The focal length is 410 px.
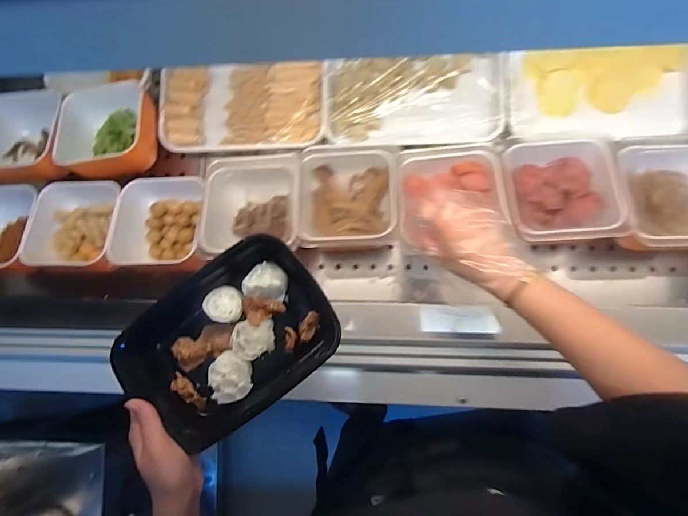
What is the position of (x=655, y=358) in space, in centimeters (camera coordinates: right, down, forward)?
(25.5, 8.2, 33.5)

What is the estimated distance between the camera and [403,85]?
70.4 cm

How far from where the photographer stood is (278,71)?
0.747 metres

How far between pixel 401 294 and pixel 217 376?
15.29 inches

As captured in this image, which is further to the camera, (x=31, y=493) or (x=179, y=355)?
(x=31, y=493)

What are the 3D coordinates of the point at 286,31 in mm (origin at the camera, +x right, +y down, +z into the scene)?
(-114, -448, 830)

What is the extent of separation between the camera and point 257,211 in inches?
25.25

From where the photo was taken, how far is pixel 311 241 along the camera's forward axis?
61.2cm

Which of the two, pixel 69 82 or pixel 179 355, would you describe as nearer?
pixel 179 355

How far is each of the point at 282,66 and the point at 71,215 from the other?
46.3 cm

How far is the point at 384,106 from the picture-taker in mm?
708

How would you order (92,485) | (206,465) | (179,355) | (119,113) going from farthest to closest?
1. (206,465)
2. (119,113)
3. (92,485)
4. (179,355)

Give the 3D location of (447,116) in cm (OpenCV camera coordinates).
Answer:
(17.2, -23.4, 69.1)

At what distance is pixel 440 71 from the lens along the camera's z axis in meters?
0.695

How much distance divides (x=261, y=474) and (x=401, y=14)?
1527 millimetres

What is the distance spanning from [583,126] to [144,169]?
758 millimetres

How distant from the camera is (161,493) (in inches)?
14.40

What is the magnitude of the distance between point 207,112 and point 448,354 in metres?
0.630

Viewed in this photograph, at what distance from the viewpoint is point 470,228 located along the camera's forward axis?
0.423m

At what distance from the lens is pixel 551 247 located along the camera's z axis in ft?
2.229

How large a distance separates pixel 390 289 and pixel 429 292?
0.077 m

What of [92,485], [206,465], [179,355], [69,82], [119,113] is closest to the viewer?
[179,355]
